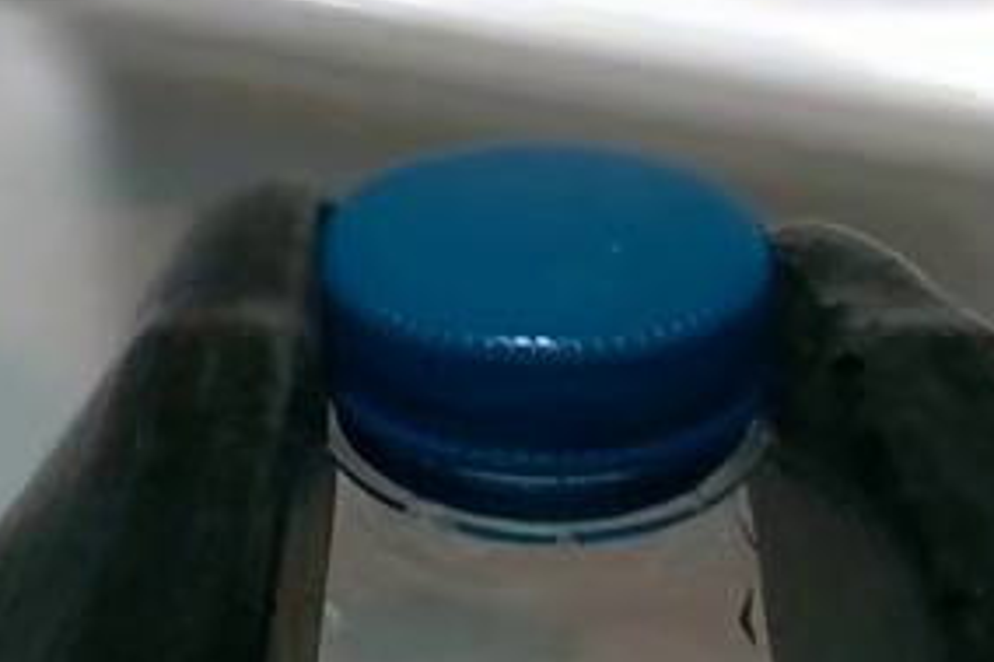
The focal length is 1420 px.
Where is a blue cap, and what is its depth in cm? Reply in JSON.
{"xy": [544, 309], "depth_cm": 8.0}
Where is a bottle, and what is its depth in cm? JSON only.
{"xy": [530, 527], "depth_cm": 8.1}
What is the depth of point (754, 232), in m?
0.087
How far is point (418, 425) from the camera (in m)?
0.080
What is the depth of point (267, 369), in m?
0.072
